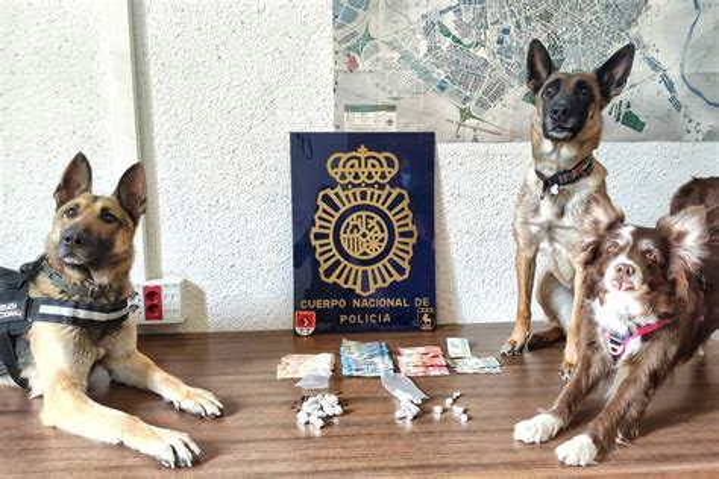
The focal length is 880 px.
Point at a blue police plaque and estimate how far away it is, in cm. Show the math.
Pixel: (363, 232)
Edges: (361, 134), (364, 329)
Size in the image = √((364 − 361)² + (329 − 134)²) = 195 px
Actual size ≈ 51.6 cm
Distance = focal length × actual size / size in the image = 880 × 51.6 / 195 = 232.9 cm
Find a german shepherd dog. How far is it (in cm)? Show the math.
Pixel: (558, 191)
Edges: (540, 346), (577, 73)
Size in the image = √((577 − 540)² + (346 − 73)²) = 275 px
Actual size ≈ 65.9 cm
Distance = focal length × actual size / size in the image = 880 × 65.9 / 275 = 210.9 cm
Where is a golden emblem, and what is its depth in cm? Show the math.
Pixel: (363, 223)
Edges: (361, 146), (364, 294)
Size in the image = √((364 − 361)² + (294 − 146)²) = 148 px
Actual size ≈ 39.2 cm
Distance = focal length × actual size / size in the image = 880 × 39.2 / 148 = 233.1 cm
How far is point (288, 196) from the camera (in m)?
2.304
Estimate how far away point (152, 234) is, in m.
2.281
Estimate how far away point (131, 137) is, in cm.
220.0
